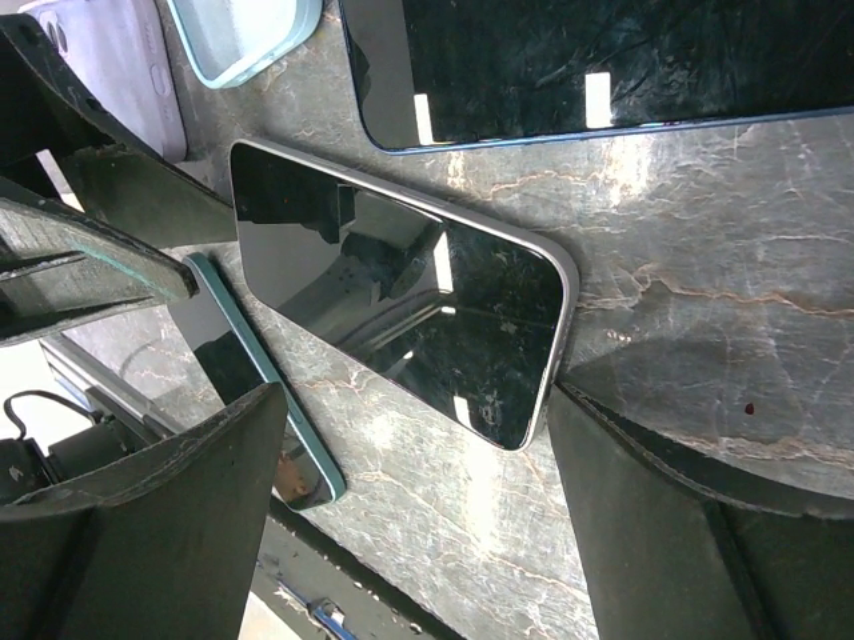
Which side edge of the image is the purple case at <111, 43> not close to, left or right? right
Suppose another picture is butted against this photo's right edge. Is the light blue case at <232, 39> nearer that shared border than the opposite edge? no
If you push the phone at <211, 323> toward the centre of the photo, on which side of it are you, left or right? left
